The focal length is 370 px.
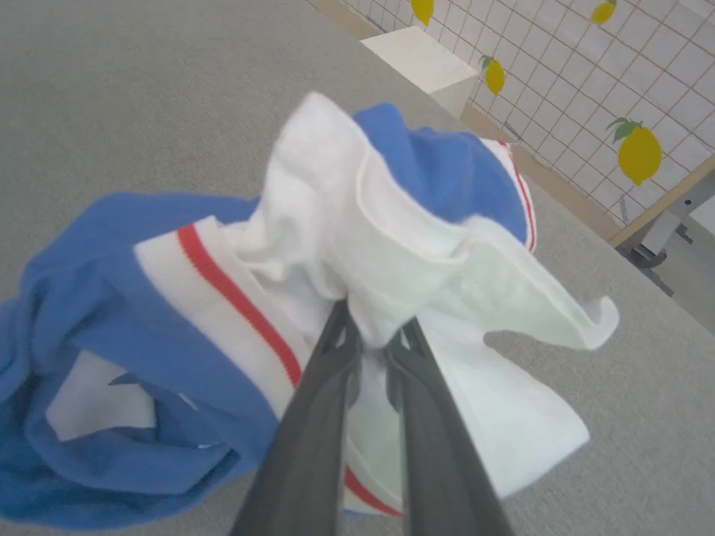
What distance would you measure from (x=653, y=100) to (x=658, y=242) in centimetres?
27.6

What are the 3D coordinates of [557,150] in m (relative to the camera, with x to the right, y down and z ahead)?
(0.421, -0.247, 0.764)

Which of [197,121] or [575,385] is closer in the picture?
[575,385]

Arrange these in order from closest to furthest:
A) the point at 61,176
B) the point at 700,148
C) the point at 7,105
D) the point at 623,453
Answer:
the point at 623,453, the point at 61,176, the point at 7,105, the point at 700,148

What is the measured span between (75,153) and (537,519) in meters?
0.378

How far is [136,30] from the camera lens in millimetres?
352

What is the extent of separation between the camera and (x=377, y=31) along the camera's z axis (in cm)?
98.3

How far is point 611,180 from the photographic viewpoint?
0.707 metres

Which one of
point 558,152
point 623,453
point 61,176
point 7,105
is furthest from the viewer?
point 558,152

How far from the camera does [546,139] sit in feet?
2.530

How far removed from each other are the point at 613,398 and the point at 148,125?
0.386 m

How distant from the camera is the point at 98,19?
356mm

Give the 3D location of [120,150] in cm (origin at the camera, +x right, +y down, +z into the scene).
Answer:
(-17.8, -8.9, 27.2)

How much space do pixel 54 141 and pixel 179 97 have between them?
0.326 feet

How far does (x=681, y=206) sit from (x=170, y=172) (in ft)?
2.990

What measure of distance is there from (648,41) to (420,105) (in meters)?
0.489

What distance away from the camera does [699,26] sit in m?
0.503

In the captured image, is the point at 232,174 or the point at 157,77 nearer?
the point at 232,174

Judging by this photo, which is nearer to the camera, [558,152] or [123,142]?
[123,142]

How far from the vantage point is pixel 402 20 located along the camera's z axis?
35.64 inches

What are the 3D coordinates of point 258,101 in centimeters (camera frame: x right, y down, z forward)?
(-8.6, -14.6, 31.9)

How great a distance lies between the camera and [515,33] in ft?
2.340

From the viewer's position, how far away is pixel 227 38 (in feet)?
1.197
